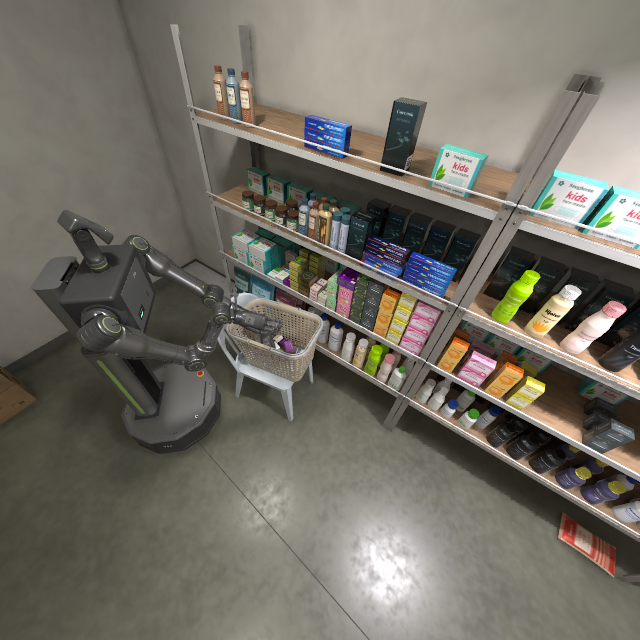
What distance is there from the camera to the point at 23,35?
1581 mm

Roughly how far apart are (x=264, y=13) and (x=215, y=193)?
4.037 ft

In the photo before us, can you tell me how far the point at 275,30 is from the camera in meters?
1.403

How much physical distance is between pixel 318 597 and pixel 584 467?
4.928 ft

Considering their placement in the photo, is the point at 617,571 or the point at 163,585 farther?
the point at 617,571

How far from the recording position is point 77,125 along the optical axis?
1.928 metres

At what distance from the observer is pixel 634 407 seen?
4.694 feet

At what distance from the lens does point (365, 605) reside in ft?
5.002

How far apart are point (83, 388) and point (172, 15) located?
2.515 metres

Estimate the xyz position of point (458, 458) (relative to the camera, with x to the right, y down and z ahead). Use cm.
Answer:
(97.4, 97.4, 205.7)

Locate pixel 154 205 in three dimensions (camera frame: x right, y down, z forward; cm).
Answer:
(-146.7, -101.5, 259.4)

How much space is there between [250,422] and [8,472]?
148.3 cm

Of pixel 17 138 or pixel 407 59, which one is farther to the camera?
pixel 17 138

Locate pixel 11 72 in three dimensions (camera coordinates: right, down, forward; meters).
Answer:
(-1.691, -1.357, 1.604)

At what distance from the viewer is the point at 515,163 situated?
1.185 meters

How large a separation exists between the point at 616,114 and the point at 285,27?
1393 millimetres

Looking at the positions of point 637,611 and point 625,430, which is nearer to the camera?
point 625,430

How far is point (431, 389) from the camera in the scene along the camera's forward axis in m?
1.695

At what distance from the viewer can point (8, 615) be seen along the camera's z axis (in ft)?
4.663

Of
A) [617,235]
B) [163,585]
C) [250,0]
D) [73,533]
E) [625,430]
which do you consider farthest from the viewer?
[73,533]

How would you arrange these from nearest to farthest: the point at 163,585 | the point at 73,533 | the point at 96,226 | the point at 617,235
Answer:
the point at 617,235 < the point at 96,226 < the point at 163,585 < the point at 73,533

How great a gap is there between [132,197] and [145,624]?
9.095 feet

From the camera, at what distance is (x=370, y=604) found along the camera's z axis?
1.528m
